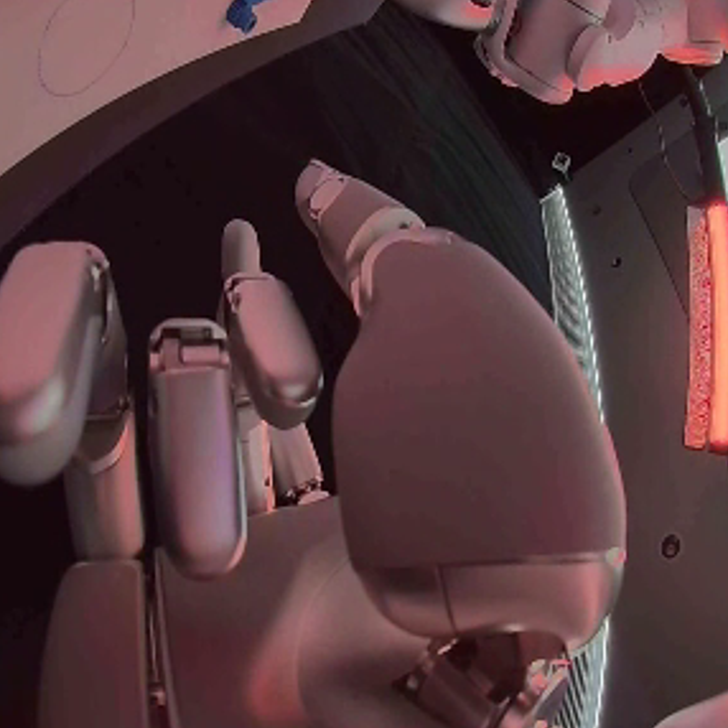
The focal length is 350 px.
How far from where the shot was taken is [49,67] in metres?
0.096

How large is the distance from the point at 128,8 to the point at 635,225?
2.422 metres

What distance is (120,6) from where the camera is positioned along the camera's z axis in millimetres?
110

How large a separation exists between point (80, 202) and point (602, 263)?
2.331 metres

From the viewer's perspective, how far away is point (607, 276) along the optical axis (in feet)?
5.601

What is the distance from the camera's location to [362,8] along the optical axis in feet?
1.726

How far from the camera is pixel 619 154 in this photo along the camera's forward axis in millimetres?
1987

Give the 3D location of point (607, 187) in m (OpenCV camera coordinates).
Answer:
(1.774, -0.938, 1.983)

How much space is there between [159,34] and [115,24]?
0.046m

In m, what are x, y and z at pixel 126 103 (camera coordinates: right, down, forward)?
(-0.183, -0.158, 0.189)

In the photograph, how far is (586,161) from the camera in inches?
85.99

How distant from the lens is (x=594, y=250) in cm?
186.7

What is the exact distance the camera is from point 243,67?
326 millimetres

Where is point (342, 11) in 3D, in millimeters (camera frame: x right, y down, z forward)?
(-26, -471, 447)

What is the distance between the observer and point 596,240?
1.879 m

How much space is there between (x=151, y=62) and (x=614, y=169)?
2.864 m
